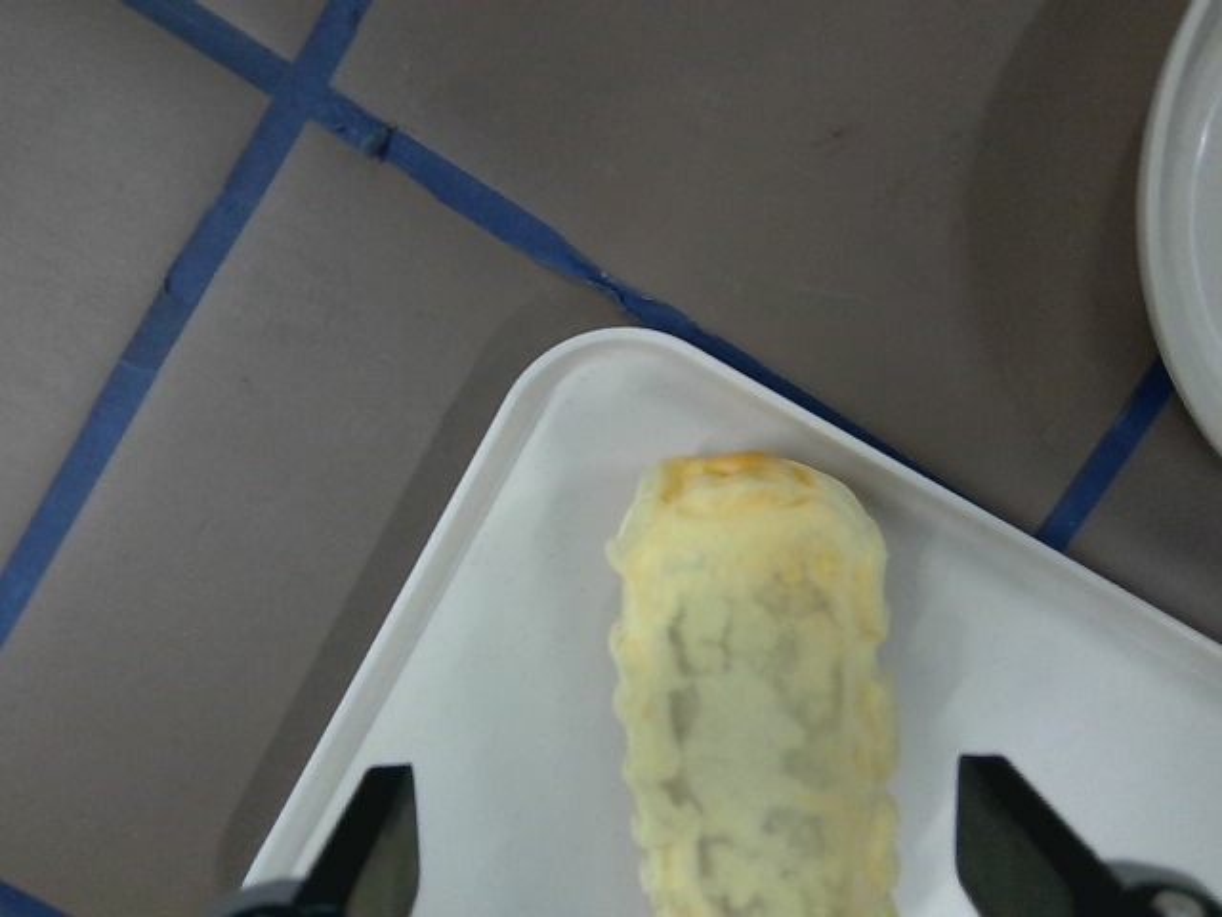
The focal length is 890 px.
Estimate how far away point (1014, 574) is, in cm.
25.0
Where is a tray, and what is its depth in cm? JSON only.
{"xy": [1020, 658], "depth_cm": 25.4}
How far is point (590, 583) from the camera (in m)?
0.246
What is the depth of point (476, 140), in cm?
23.0
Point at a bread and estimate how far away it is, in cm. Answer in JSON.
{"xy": [753, 696], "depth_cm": 20.6}
